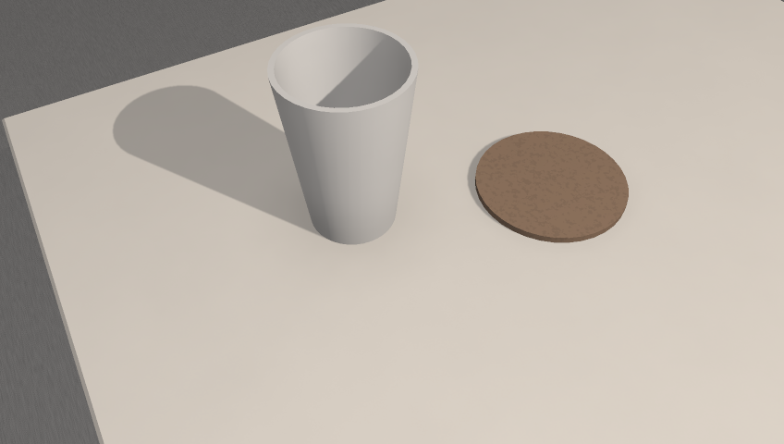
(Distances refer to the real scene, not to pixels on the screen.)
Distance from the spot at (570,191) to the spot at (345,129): 6.1 inches
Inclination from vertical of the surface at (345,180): 6 deg
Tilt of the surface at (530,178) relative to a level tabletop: 0 deg
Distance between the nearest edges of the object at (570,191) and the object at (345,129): 1.9 inches
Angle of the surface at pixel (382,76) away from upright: 6 deg
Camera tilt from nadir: 42 deg
